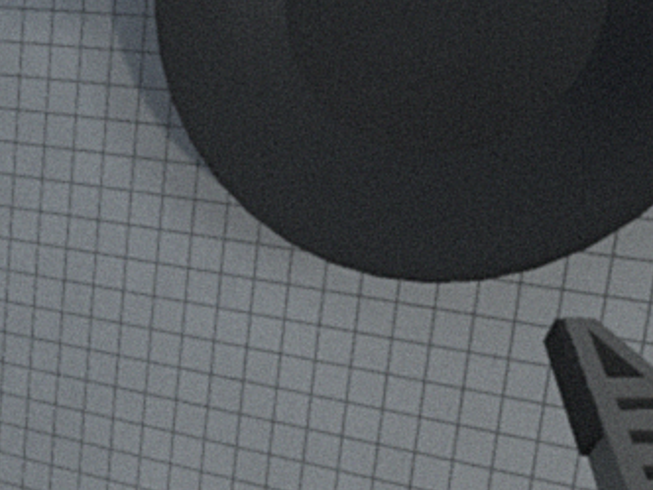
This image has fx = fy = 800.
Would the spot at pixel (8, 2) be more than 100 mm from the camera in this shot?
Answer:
Yep.
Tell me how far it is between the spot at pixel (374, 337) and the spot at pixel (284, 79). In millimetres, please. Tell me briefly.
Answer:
Just about 79 mm.
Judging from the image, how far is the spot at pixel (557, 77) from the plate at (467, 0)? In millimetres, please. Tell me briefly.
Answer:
About 31 mm.
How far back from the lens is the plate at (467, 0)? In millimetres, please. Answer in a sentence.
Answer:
It's about 215 mm away.
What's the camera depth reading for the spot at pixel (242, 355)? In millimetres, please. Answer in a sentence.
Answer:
The camera is 245 mm from the spot at pixel (242, 355).
